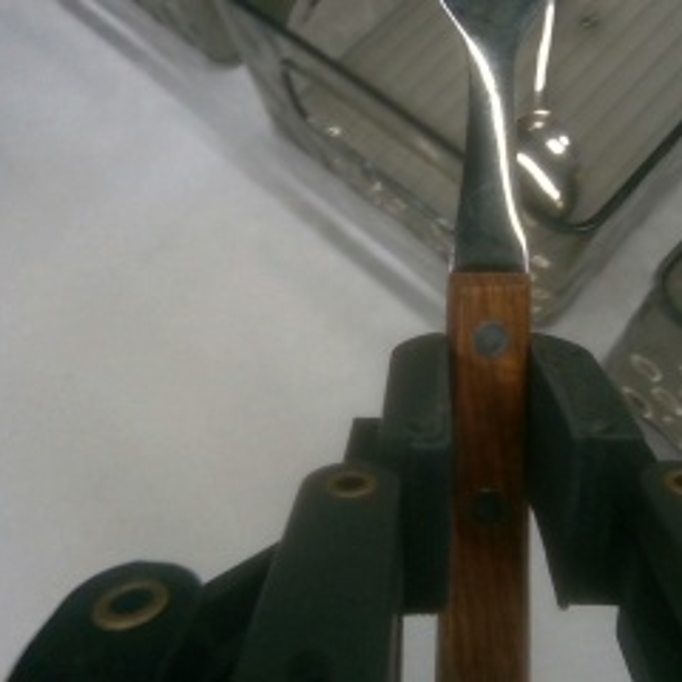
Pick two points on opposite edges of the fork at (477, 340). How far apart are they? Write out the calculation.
True size: about 1.1 cm
Edges: (447, 340), (529, 341)
Size in the image = sqrt((529 - 447)^2 + (341 - 340)^2) = 82 px
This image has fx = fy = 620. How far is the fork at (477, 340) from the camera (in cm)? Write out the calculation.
Depth = focal length * true size / size in the image = 620 * 1.1 / 82 = 8.3 cm
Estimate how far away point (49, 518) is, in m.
0.217
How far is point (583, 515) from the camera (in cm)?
7.3
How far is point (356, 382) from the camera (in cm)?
22.8
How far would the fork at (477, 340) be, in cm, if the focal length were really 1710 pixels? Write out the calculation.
Depth = focal length * true size / size in the image = 1710 * 1.1 / 82 = 22.9 cm
